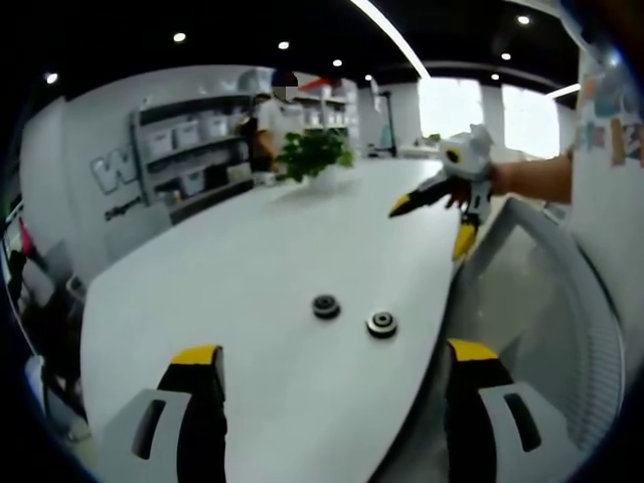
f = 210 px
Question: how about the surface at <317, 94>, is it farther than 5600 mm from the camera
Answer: Nope.

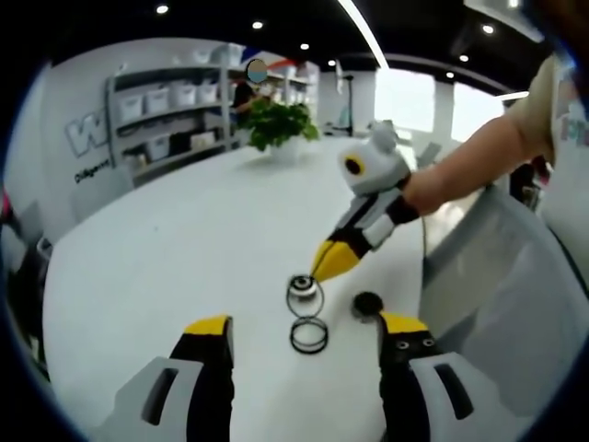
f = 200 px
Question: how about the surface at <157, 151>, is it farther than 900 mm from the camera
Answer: Yep.

